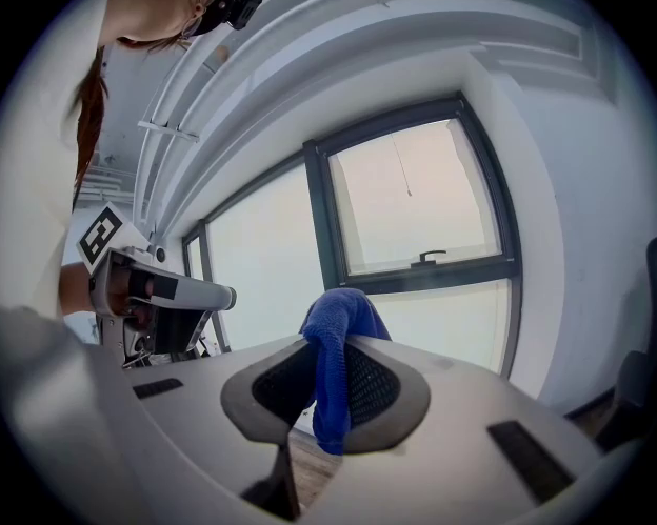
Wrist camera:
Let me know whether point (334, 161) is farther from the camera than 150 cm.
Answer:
No
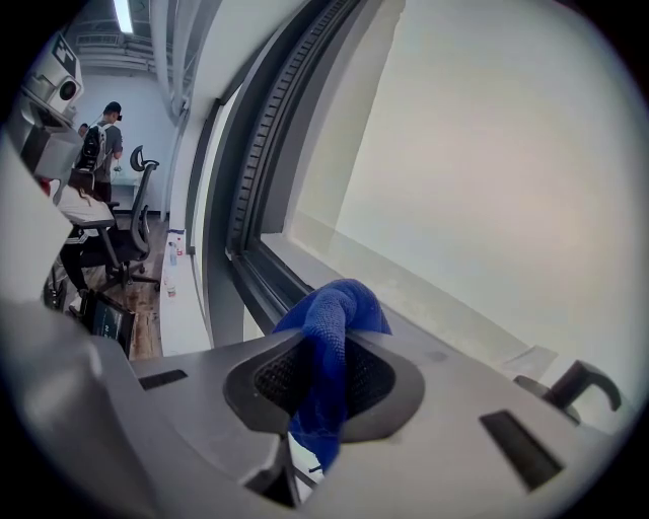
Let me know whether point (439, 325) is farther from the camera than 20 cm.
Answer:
No
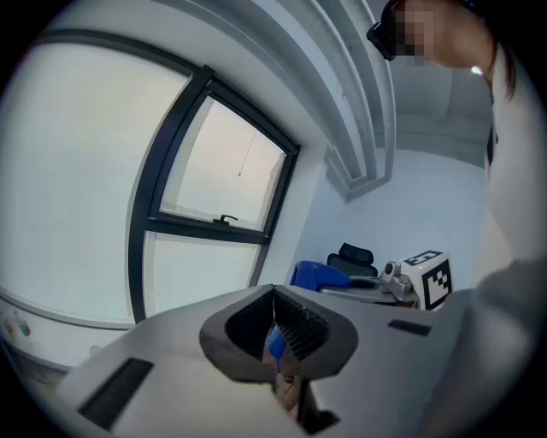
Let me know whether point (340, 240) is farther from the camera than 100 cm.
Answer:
Yes
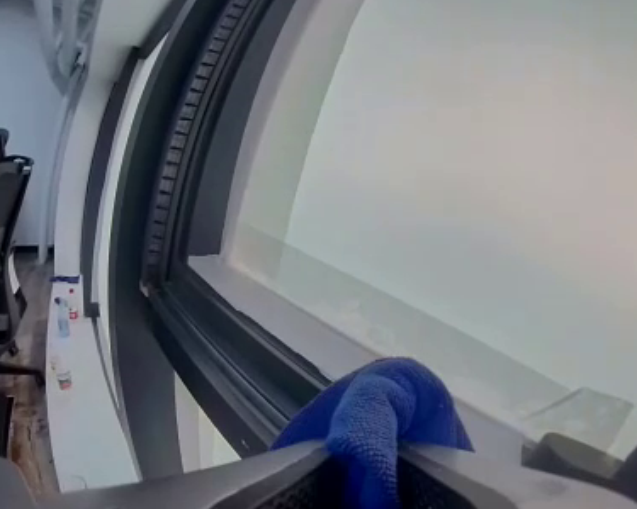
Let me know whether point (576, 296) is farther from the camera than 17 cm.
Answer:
No
